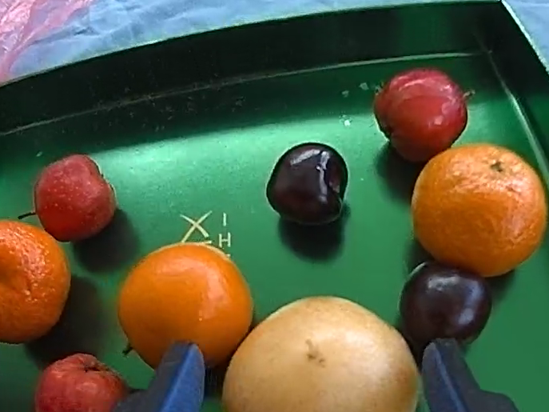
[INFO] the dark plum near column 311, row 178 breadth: 0.026 meters
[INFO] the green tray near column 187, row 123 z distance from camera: 0.217 meters
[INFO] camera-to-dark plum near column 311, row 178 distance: 0.164 meters
